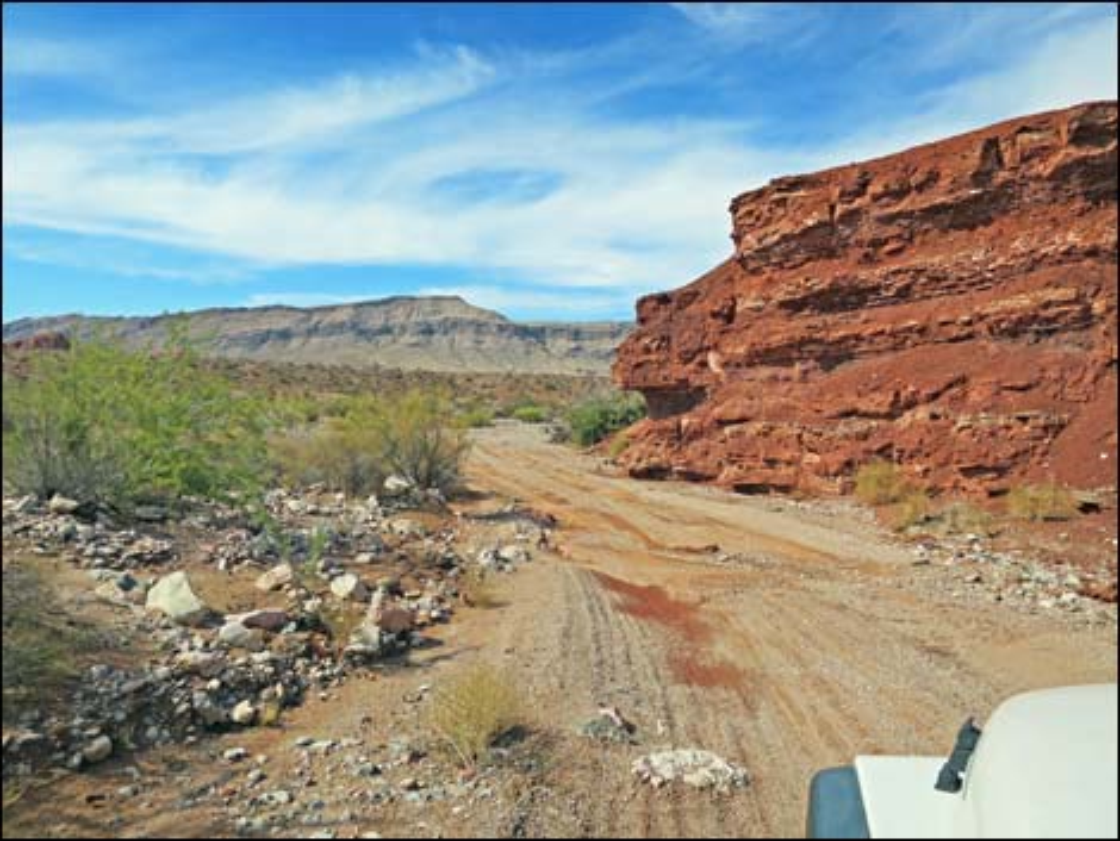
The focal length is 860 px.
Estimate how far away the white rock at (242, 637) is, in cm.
592.2
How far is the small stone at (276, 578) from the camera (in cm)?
745.7
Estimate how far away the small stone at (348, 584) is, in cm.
760.0
